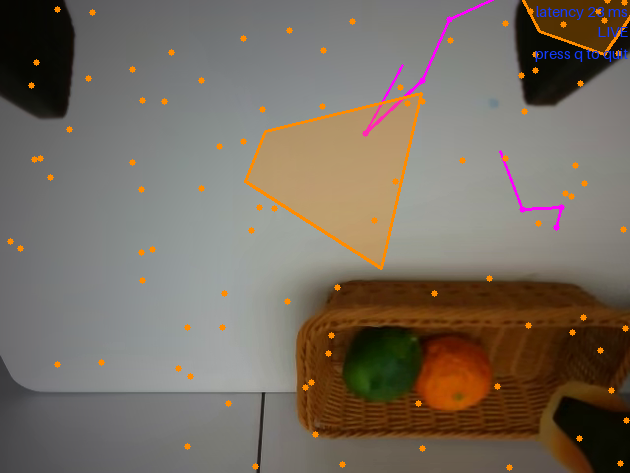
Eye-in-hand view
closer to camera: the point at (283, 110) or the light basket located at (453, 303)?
the point at (283, 110)
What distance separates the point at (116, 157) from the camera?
46 cm
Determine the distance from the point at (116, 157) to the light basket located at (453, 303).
30 cm
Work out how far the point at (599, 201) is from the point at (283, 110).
27 cm
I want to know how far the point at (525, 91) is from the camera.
12 cm
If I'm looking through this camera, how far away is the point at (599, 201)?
49 cm
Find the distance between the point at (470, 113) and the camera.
43 cm
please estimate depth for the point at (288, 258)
53 cm
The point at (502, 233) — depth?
51 cm
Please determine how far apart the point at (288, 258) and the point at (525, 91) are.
42 cm
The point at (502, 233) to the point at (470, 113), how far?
13 cm
